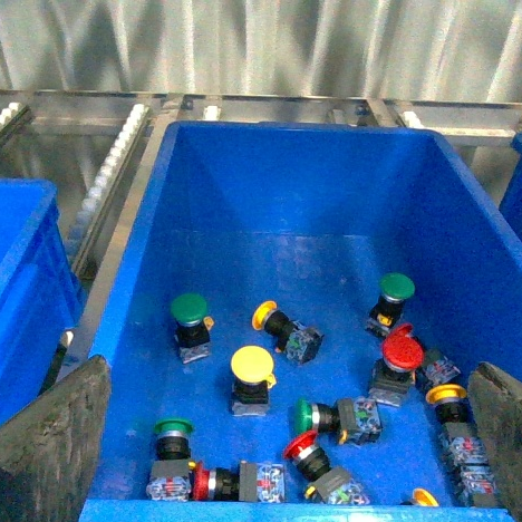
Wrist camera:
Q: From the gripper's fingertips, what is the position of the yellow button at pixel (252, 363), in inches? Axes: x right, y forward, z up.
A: [0.0, 13.0, -2.6]
